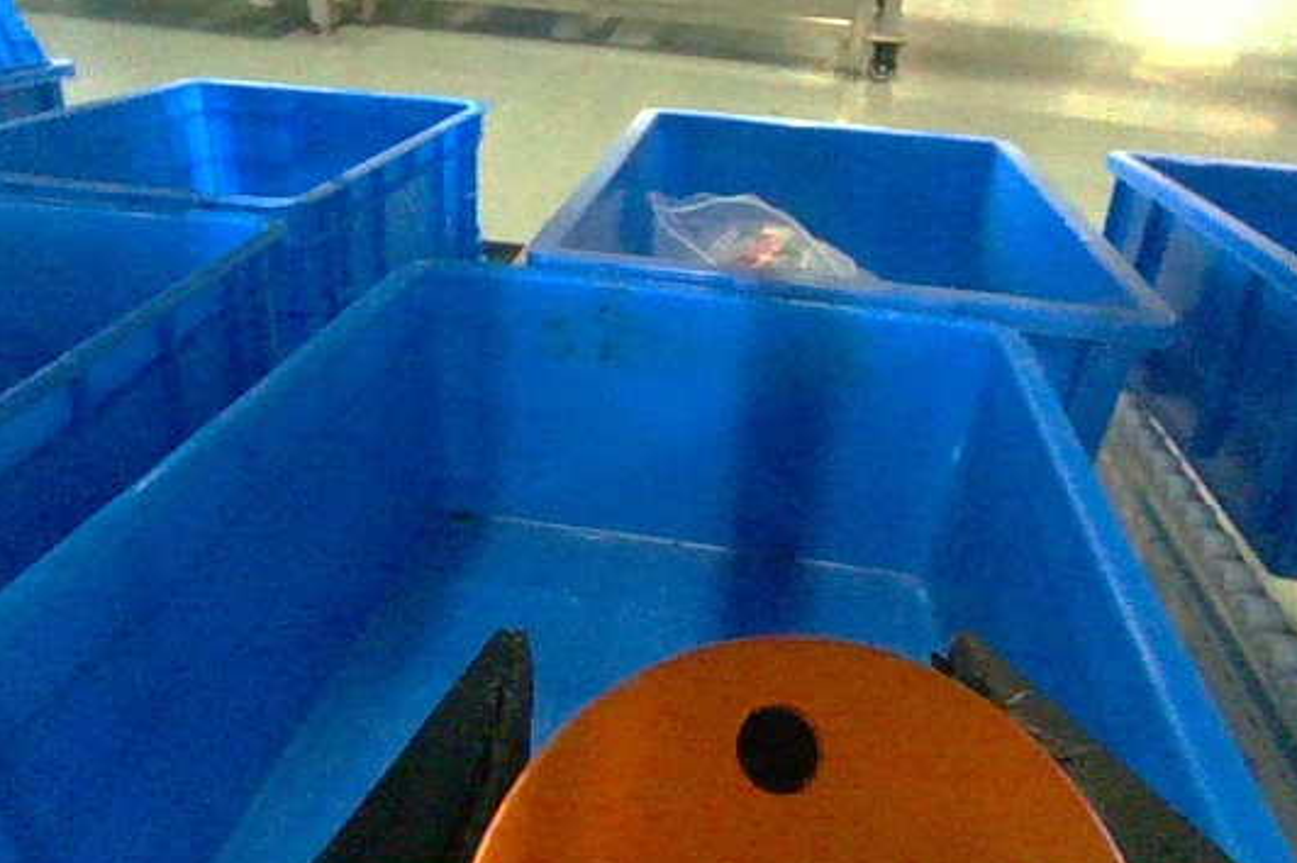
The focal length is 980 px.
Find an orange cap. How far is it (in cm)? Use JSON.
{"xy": [803, 842], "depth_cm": 6.1}
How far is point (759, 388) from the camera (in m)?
0.533
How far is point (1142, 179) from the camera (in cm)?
81.3
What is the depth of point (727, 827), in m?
0.062
